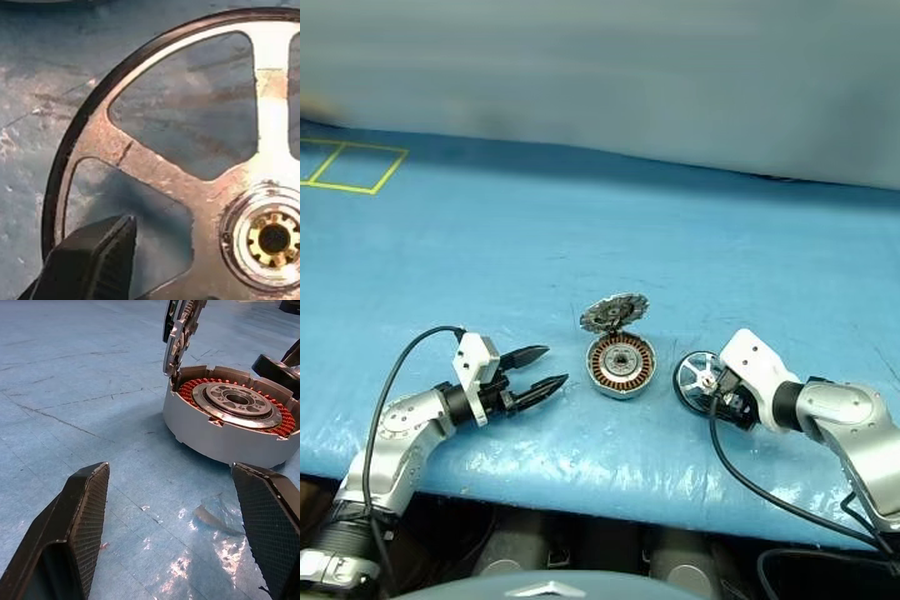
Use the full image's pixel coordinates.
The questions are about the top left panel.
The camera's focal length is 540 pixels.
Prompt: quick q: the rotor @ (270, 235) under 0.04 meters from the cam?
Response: no

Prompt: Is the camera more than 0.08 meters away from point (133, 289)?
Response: yes

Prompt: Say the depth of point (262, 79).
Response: Along the camera's viewing axis, point (262, 79) is 0.106 meters out.

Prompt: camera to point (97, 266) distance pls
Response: The image puts point (97, 266) at a depth of 0.077 meters.

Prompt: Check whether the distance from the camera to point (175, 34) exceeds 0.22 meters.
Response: no

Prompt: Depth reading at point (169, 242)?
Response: Point (169, 242) has a depth from the camera of 0.122 meters.

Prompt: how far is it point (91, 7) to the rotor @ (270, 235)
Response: Taking depth into account, point (91, 7) and the rotor @ (270, 235) are 0.077 meters apart.

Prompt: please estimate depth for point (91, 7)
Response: Along the camera's viewing axis, point (91, 7) is 0.141 meters out.

